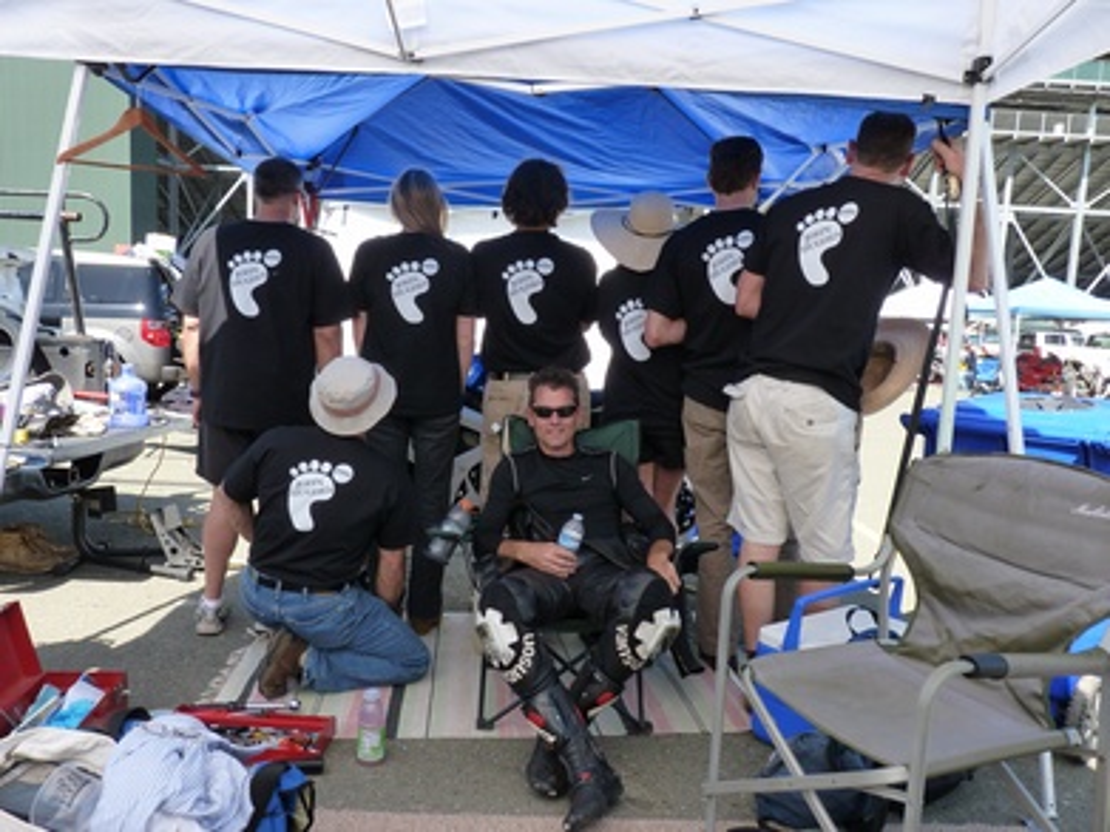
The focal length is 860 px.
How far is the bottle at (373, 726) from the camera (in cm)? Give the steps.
Edge pixels: (374, 688), (370, 764)
True span ~ 20.0 cm
Apparent span = sqrt((374 - 370)**2 + (764 - 688)**2) = 76 px
Distance from the camera = focal length * true span / apparent span = 860 * 20.0 / 76 = 226.3 cm
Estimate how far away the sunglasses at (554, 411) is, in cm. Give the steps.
Edge pixels: (532, 412), (578, 410)
True span ~ 14.6 cm
Apparent span = sqrt((578 - 532)**2 + (412 - 410)**2) = 46 px
Distance from the camera = focal length * true span / apparent span = 860 * 14.6 / 46 = 273.0 cm
